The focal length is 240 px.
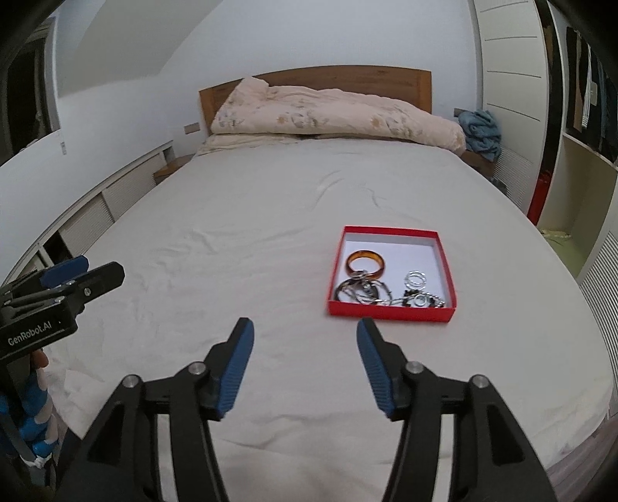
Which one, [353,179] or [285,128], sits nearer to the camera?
[353,179]

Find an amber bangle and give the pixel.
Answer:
(364, 263)

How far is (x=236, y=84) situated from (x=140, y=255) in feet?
5.225

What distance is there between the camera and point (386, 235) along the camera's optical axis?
473mm

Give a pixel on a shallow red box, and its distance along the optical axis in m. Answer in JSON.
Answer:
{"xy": [389, 313], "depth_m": 0.332}

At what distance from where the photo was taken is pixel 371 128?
1161 mm

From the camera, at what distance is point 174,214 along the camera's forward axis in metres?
0.727

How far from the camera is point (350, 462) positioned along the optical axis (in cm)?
19.6

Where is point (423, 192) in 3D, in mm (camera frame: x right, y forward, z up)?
(374, 667, 213)

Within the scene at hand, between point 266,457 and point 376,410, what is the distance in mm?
148

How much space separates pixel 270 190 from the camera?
760 mm

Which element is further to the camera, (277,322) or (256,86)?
(256,86)

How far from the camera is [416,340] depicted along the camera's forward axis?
0.310 metres

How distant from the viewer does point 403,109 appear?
1142mm

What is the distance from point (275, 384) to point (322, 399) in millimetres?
68

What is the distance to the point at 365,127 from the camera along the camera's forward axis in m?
1.164

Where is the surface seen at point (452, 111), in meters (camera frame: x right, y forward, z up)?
(1.170, 1.348, 1.187)

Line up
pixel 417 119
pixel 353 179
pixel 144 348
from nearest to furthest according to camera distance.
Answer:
pixel 144 348 < pixel 353 179 < pixel 417 119

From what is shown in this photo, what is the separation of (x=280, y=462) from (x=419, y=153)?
1.257 meters
